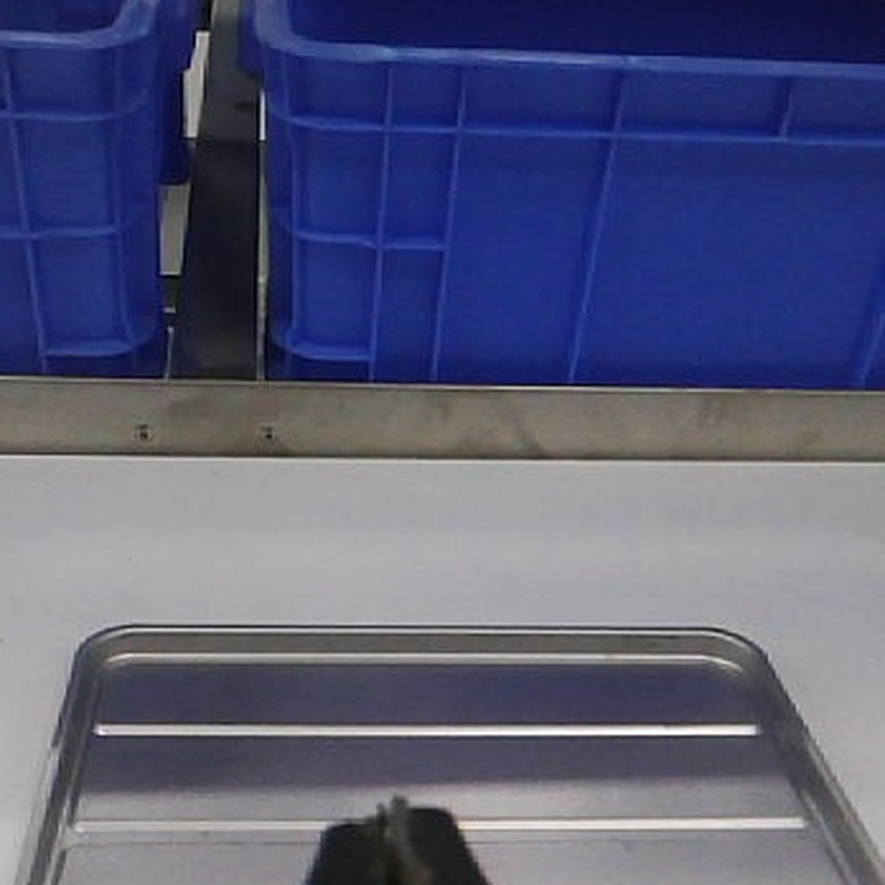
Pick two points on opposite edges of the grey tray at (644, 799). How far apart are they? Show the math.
True span ≈ 23.7 cm
Edge pixels: (41, 795), (843, 795)
Apparent span = 843 - 41 = 802 px
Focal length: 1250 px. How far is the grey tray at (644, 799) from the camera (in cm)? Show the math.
Distance = focal length * true span / apparent span = 1250 * 23.7 / 802 = 36.9 cm
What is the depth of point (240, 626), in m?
0.437
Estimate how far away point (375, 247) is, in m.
0.534
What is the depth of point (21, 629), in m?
0.450
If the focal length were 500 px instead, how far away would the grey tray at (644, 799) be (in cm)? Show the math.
Distance = focal length * true span / apparent span = 500 * 23.7 / 802 = 14.8 cm
